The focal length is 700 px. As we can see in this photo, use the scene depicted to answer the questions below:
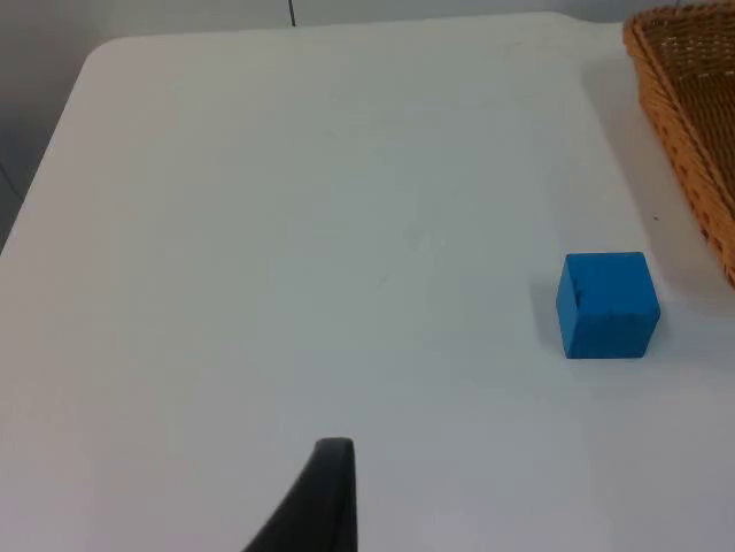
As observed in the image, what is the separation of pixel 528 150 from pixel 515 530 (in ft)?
1.08

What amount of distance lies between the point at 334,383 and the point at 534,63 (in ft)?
1.30

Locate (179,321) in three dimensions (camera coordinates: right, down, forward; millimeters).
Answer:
(-137, 23, 503)

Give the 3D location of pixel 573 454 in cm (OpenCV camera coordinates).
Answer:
(12.0, 9.9, 42.1)

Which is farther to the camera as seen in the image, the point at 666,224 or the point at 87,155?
the point at 87,155

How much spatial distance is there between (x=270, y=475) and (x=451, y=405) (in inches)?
4.73

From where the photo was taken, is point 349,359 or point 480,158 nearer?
point 349,359

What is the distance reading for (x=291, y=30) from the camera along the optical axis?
29.37 inches

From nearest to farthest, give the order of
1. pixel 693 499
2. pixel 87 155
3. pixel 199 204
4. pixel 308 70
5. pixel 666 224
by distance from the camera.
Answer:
1. pixel 693 499
2. pixel 666 224
3. pixel 199 204
4. pixel 87 155
5. pixel 308 70

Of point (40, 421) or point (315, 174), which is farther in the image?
point (315, 174)

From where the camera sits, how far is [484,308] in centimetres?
49.4

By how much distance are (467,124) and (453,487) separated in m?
0.34

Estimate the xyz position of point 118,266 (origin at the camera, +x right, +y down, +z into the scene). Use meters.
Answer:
(-0.193, -0.017, 0.541)

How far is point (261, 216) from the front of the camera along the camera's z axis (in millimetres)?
567

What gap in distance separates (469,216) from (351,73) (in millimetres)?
227

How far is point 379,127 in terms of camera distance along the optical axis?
2.075ft

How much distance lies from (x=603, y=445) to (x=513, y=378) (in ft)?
0.22

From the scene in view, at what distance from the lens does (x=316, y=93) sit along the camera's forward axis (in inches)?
26.39

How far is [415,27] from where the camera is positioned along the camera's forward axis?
735 millimetres

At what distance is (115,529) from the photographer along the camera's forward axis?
408 mm

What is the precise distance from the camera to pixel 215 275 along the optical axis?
0.53 m

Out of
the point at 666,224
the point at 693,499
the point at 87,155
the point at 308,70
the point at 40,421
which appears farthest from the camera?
the point at 308,70

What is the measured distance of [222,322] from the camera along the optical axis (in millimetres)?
500
